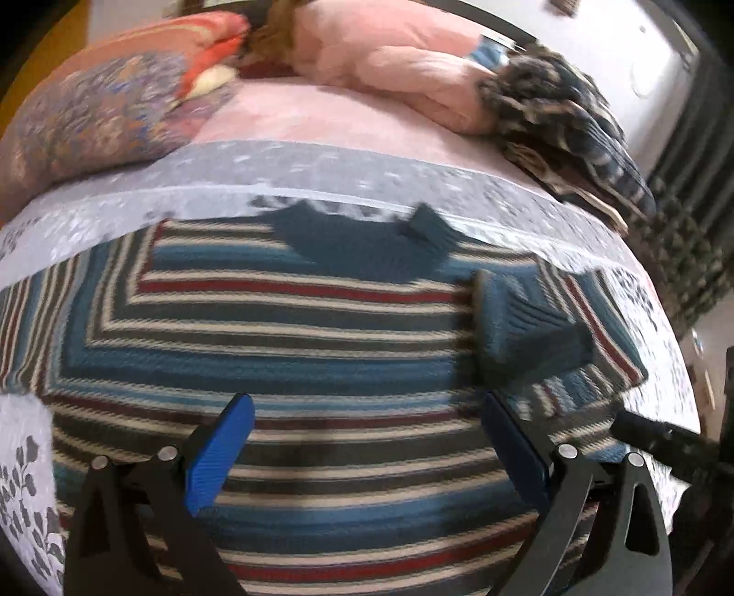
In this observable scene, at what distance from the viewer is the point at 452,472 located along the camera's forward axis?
0.156 m

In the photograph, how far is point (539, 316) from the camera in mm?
223

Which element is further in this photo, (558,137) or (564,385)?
(558,137)

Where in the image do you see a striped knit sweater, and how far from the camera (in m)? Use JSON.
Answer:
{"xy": [285, 349], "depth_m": 0.183}

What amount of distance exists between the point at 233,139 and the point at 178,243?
27.1 centimetres

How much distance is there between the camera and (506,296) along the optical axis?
0.749 ft

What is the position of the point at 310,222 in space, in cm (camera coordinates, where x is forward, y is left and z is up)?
(25.2, 5.3, 8.4)

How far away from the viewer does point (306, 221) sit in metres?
0.252

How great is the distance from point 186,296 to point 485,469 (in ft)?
0.826

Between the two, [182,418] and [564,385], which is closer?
[182,418]

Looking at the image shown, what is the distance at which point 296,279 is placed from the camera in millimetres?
215

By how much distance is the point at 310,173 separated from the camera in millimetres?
321

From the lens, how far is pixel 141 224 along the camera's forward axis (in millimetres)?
226

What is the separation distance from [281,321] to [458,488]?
167 millimetres

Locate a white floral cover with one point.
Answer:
[28, 459]

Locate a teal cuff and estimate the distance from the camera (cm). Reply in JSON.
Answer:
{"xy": [528, 330], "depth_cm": 20.8}

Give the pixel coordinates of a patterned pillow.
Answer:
(92, 115)

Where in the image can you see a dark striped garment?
(574, 119)

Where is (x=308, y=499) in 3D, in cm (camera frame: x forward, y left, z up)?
(13.2, 3.3, -10.7)

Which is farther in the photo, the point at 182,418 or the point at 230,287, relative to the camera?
the point at 230,287

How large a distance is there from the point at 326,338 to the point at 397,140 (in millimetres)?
430

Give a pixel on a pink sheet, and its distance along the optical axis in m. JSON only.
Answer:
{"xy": [321, 119], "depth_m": 0.453}

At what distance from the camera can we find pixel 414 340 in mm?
208
